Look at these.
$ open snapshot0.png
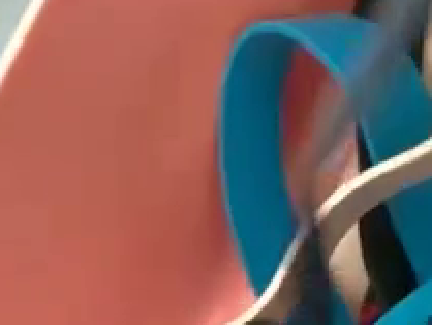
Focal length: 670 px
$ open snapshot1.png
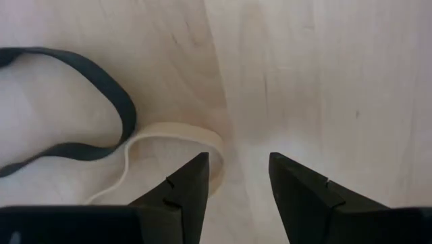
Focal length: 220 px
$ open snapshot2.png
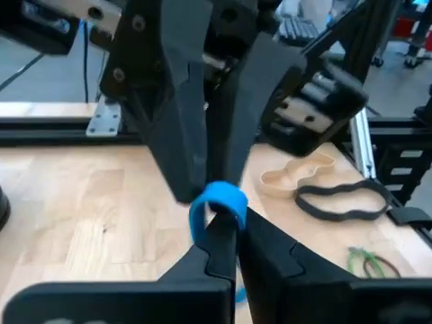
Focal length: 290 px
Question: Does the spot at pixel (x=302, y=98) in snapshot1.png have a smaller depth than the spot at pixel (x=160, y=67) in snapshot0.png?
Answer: yes

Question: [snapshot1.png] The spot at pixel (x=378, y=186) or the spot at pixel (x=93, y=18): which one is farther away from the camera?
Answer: the spot at pixel (x=378, y=186)

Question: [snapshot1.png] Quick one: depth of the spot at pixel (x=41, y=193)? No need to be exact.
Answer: 0.14m

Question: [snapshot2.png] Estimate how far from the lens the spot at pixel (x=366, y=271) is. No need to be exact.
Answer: 0.32m

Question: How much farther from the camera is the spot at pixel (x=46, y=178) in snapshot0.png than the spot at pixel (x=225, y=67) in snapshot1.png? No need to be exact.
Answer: 0.02m

